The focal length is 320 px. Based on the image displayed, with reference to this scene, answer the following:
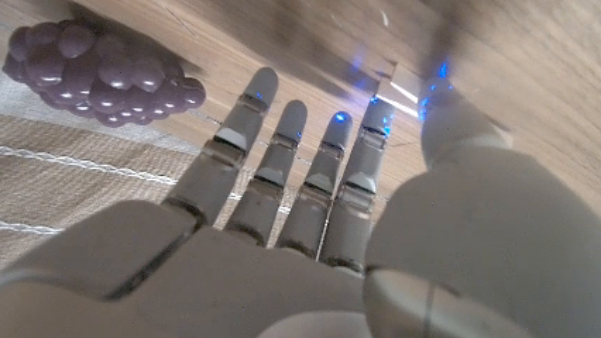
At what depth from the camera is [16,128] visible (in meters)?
0.53

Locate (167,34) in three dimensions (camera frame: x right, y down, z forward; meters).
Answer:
(-0.080, -0.076, 0.198)

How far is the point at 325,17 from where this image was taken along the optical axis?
0.13 m

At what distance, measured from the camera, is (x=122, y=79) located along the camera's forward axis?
0.20 meters

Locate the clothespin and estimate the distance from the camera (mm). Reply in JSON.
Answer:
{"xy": [405, 92], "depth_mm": 140}

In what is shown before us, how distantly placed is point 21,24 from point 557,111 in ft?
1.28

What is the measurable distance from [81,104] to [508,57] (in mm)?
245

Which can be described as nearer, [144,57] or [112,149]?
[144,57]

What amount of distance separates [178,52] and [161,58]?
1.5 cm

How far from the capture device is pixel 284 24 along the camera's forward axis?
0.14 metres

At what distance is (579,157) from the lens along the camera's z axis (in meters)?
0.16

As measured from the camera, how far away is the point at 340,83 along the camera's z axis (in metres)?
0.18

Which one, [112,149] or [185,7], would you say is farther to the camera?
[112,149]

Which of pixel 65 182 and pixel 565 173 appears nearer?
pixel 565 173

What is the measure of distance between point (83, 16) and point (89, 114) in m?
0.06

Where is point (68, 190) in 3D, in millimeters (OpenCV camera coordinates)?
(-381, 34, 545)

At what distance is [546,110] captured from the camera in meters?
0.13

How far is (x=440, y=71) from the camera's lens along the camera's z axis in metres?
0.13
